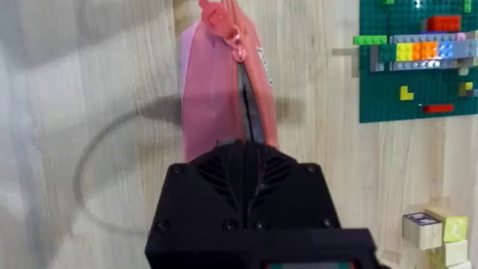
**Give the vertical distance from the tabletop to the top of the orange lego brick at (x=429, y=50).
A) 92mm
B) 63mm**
B

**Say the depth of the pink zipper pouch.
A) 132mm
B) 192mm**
B

